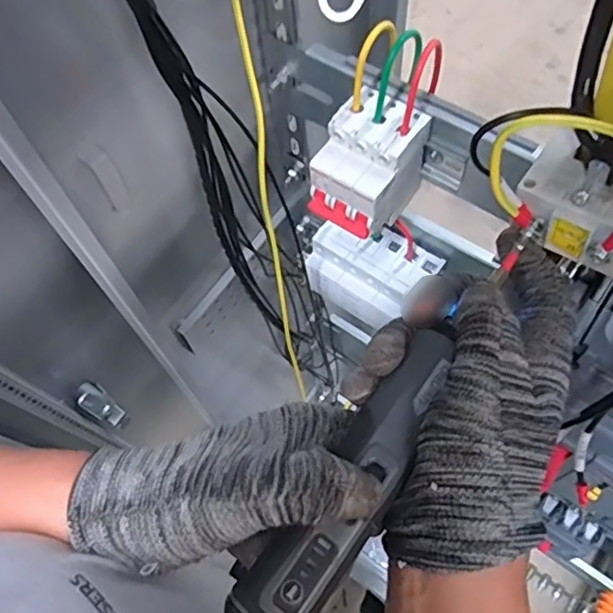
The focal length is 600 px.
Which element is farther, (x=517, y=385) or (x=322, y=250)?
(x=322, y=250)

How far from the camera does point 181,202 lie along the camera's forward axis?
48.6 cm

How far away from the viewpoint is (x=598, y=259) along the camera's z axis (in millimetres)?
282

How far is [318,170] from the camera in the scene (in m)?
0.408

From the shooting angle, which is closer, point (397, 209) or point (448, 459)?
point (448, 459)

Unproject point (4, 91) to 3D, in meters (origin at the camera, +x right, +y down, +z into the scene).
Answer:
(-0.160, -0.114, 0.319)

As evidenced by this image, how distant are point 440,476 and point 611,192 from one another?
153mm

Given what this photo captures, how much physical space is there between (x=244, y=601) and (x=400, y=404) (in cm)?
9.9

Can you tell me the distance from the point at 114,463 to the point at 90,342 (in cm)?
42.2

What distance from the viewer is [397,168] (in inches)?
15.40

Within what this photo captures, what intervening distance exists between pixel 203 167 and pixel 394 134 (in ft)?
0.461

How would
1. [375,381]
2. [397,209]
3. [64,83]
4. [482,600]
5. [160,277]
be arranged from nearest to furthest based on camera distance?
[482,600], [375,381], [64,83], [397,209], [160,277]

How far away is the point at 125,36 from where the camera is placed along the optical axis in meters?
0.355

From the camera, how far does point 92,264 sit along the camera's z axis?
40.9 cm

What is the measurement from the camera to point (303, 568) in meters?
0.232

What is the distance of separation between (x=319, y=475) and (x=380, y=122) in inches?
10.19

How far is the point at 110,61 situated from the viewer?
1.169 feet

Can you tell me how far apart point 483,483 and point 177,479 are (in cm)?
11.6

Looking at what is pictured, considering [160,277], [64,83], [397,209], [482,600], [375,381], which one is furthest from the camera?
[160,277]

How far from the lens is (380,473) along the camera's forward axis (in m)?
0.244

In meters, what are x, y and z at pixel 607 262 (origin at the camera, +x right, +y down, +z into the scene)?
(0.141, -0.021, 0.283)

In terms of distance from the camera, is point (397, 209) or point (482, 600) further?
point (397, 209)

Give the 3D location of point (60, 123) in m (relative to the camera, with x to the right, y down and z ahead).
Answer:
(-0.144, -0.107, 0.353)
